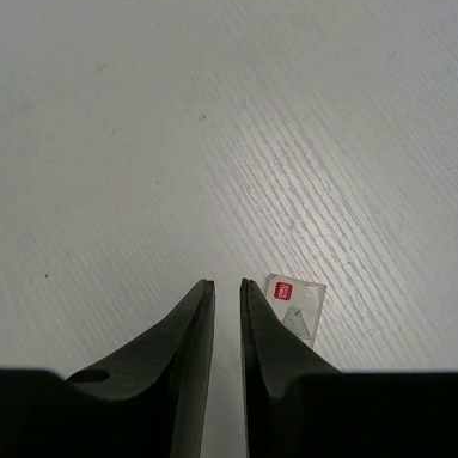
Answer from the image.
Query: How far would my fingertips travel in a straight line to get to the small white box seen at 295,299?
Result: Around 0.097 metres, I'd say.
